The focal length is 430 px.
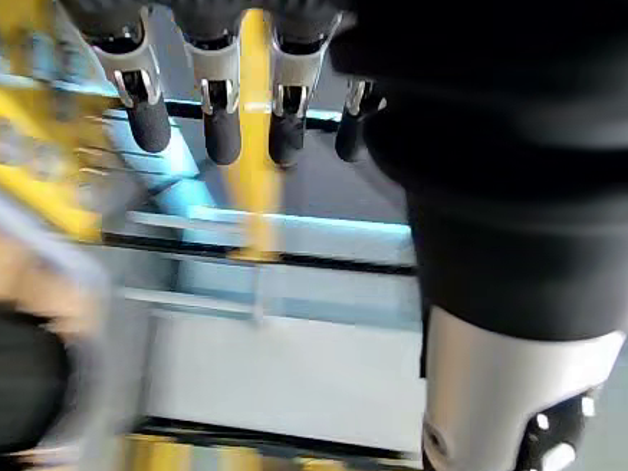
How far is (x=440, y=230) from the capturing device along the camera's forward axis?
0.074m

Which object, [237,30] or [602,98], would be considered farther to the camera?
[237,30]

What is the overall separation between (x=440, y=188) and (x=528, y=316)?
1.04 inches

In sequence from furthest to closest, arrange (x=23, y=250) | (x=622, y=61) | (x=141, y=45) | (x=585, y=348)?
1. (x=23, y=250)
2. (x=141, y=45)
3. (x=585, y=348)
4. (x=622, y=61)

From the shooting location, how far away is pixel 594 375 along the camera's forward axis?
0.272 feet

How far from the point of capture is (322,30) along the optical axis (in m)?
0.108

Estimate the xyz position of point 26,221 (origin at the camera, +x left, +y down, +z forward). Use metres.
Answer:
(0.249, -0.012, 0.359)

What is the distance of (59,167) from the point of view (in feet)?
2.820

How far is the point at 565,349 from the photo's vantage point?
2.96 inches

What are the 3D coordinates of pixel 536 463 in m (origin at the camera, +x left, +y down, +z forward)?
(-0.050, 0.052, 0.100)

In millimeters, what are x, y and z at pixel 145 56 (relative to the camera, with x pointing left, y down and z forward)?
(47, -50, 122)

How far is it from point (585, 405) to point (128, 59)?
5.38 inches

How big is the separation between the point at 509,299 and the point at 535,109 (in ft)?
0.103

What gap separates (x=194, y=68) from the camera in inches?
5.61

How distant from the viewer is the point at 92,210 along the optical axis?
3.323 ft

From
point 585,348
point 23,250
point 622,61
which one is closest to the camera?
point 622,61

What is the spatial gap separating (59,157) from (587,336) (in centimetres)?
98.0

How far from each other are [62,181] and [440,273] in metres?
0.967

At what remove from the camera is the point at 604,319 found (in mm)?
72

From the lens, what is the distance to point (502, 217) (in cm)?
6.6

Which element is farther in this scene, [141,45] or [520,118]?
[141,45]
